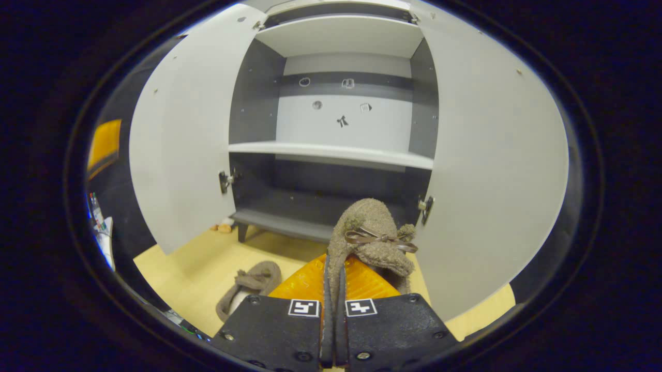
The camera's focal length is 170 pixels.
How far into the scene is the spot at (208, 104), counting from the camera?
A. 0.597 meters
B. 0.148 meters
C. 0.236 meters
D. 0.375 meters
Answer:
C
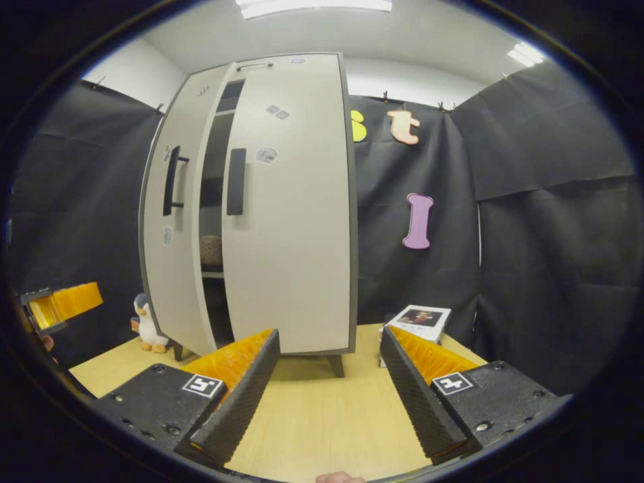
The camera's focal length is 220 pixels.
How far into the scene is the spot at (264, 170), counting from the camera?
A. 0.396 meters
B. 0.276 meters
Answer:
A
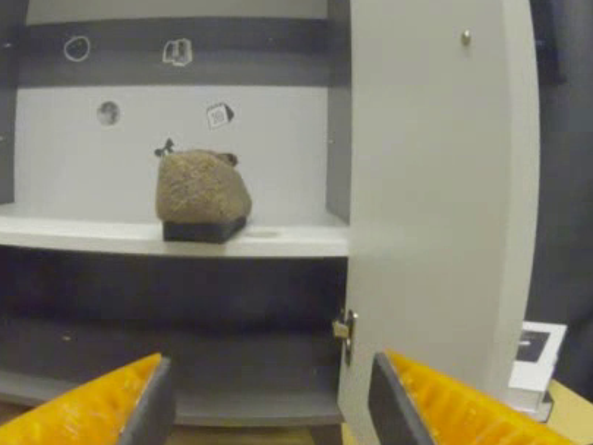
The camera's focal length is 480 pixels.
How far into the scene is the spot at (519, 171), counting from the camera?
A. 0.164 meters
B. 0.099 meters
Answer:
A
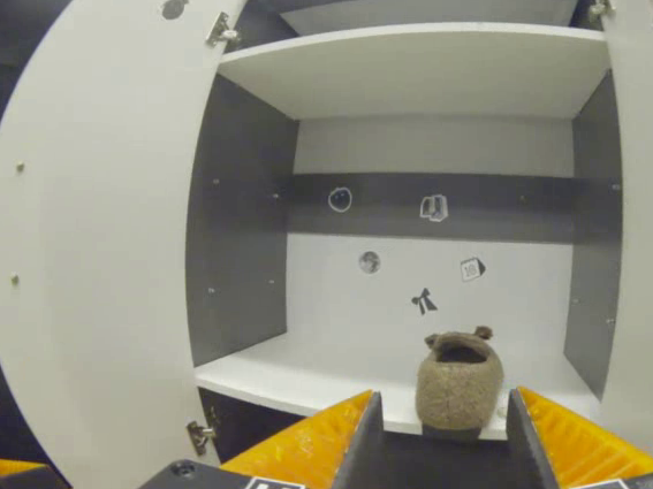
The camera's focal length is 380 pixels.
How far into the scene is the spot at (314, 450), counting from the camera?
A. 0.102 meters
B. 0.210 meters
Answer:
A
